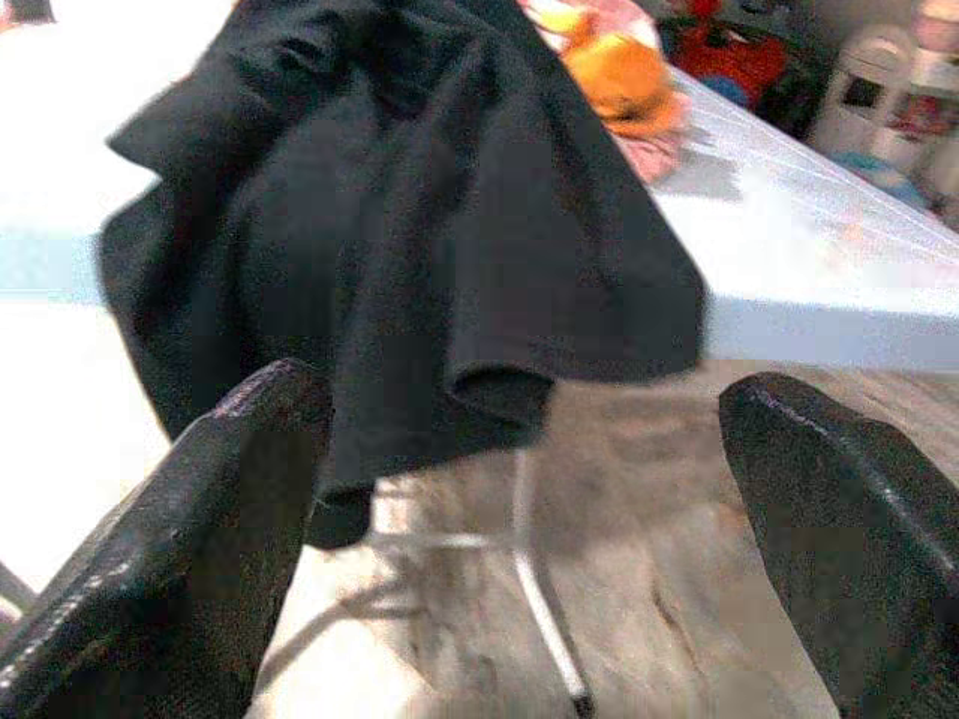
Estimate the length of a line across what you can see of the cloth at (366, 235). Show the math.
Actual size ≈ 23.0 cm
Edge pixels: (132, 356), (596, 118)
Size in pixels = √((596 − 132)² + (356 − 118)²) = 521 px
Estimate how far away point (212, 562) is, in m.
0.061
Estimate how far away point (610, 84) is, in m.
0.359
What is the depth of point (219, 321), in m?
0.233
